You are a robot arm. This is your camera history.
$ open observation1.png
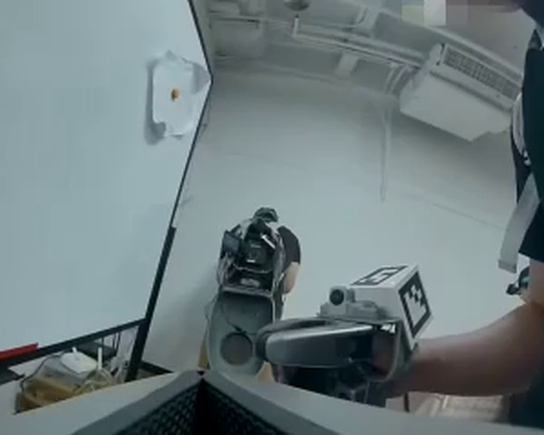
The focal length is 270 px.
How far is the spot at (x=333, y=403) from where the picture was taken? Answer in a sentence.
In camera coordinates, the spot at (x=333, y=403) has a depth of 0.08 m.

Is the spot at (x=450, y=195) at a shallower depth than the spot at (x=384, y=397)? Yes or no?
no

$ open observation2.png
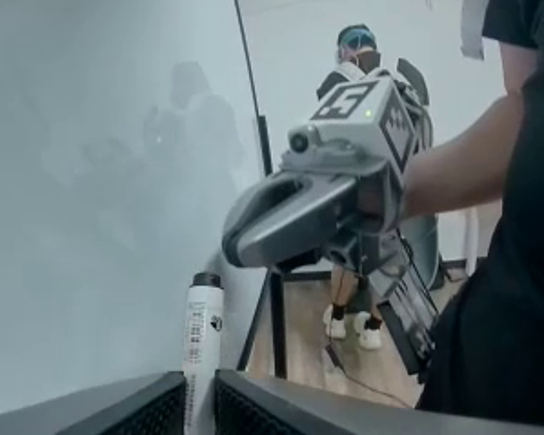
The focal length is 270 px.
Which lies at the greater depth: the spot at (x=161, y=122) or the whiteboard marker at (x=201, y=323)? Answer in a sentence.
Of the spot at (x=161, y=122) and the whiteboard marker at (x=201, y=323), the more remote from the camera is the spot at (x=161, y=122).

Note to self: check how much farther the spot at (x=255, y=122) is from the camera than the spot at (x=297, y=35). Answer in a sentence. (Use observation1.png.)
Relative to the camera, the spot at (x=255, y=122) is deeper than the spot at (x=297, y=35) by 0.36 m.

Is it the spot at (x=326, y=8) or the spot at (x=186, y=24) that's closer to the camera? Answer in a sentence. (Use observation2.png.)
Checking the spot at (x=326, y=8) against the spot at (x=186, y=24), the one with less depth is the spot at (x=186, y=24).

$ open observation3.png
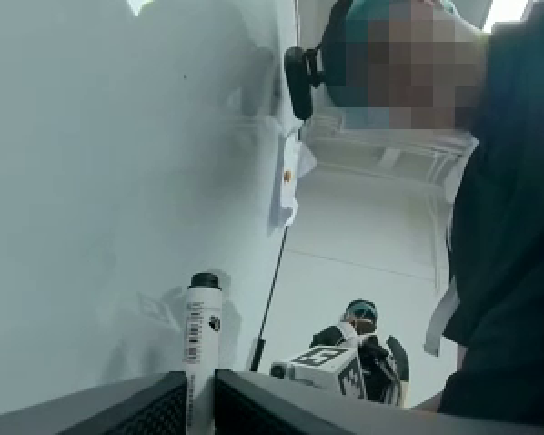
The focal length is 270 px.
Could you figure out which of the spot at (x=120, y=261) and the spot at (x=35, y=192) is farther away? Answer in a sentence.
Between the spot at (x=120, y=261) and the spot at (x=35, y=192), the more distant from the lens is the spot at (x=120, y=261).

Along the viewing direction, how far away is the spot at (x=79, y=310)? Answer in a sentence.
The distance between the lens and the spot at (x=79, y=310) is 0.09 m.

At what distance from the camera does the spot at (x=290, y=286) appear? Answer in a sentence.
The image puts the spot at (x=290, y=286) at a depth of 2.25 m.

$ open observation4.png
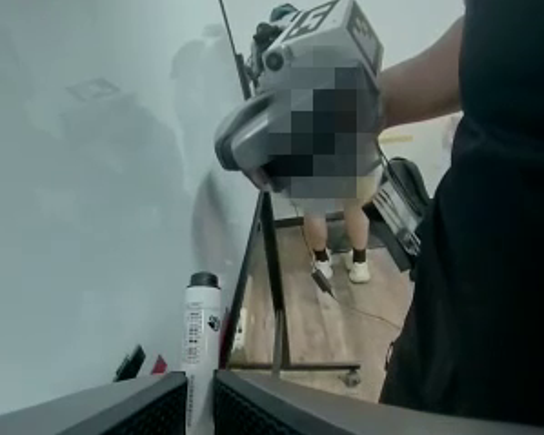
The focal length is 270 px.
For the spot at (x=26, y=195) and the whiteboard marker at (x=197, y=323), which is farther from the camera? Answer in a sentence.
Checking the spot at (x=26, y=195) against the whiteboard marker at (x=197, y=323), the farther from the camera turns out to be the whiteboard marker at (x=197, y=323).

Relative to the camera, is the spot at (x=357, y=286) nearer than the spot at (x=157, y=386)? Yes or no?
no

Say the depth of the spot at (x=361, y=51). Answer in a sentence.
The spot at (x=361, y=51) sits 0.21 m from the camera.

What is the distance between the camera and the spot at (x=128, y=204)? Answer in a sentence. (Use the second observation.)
The depth of the spot at (x=128, y=204) is 0.13 m.

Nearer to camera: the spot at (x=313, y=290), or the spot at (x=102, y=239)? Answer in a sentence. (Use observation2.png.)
Of the spot at (x=313, y=290) and the spot at (x=102, y=239), the lower depth value goes to the spot at (x=102, y=239).

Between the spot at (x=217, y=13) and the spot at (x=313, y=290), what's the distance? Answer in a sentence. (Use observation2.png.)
As the crow flies, the spot at (x=217, y=13) to the spot at (x=313, y=290) is 1.83 m.

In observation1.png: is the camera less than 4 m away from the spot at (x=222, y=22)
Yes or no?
yes

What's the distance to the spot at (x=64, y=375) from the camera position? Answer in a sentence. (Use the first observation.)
The depth at the spot at (x=64, y=375) is 0.95 m.

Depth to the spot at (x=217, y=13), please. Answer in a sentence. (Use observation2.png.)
The camera is separated from the spot at (x=217, y=13) by 0.37 m.

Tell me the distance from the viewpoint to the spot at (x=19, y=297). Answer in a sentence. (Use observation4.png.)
The spot at (x=19, y=297) is at a depth of 0.06 m.

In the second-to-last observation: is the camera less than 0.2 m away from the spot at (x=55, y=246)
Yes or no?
yes

